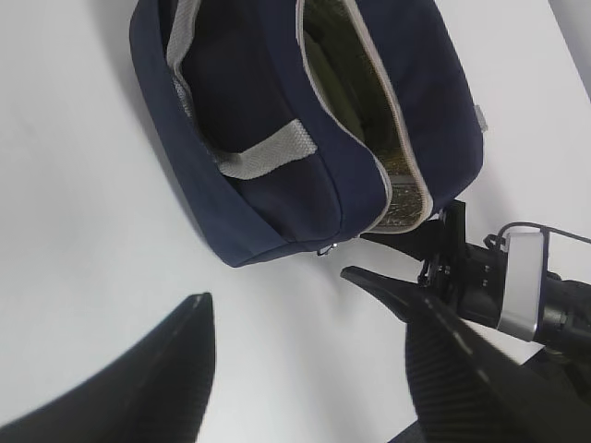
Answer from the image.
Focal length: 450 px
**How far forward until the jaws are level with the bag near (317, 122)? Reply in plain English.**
The axial distance from the jaws to the bag near (317, 122) is 15.1 centimeters.

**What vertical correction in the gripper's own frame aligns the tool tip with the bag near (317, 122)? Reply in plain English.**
The TCP, moving up or down in gripper coordinates to center on the bag near (317, 122), needs to go 3.0 centimeters up.

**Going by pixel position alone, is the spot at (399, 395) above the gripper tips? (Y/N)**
N.

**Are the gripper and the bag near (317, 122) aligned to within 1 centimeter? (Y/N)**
N

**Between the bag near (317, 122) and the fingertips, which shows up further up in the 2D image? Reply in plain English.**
The bag near (317, 122) is further up in the 2D image.

